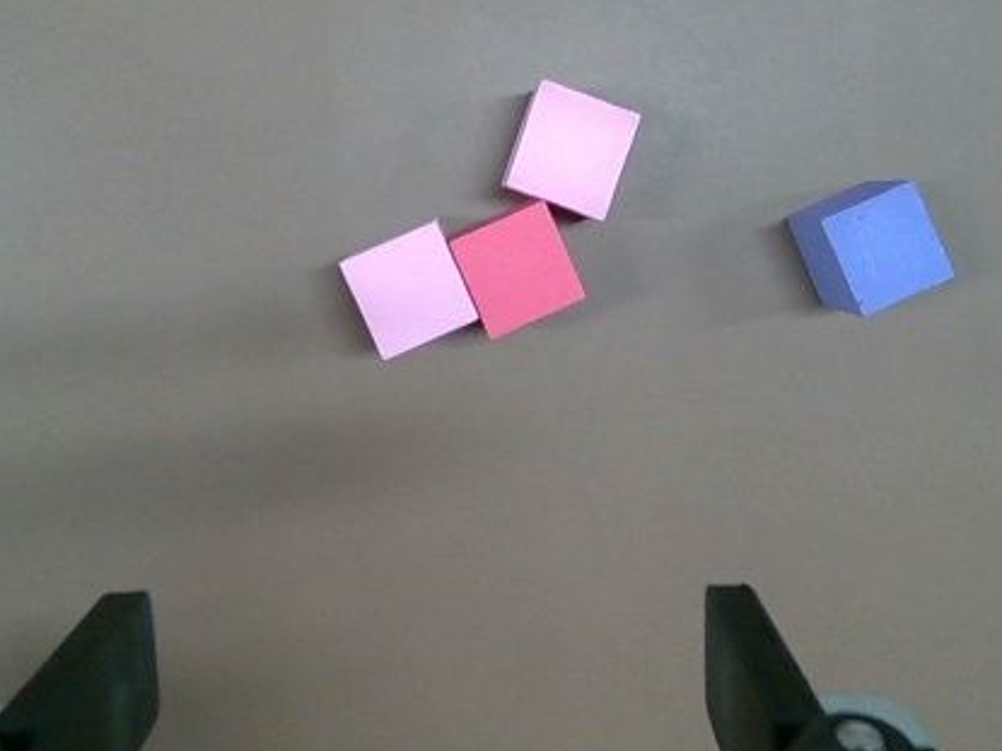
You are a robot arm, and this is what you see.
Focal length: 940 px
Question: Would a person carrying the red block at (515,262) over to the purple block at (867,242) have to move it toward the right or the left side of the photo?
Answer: right

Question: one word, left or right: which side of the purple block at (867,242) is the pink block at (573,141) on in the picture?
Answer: left

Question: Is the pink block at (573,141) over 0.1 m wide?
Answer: no

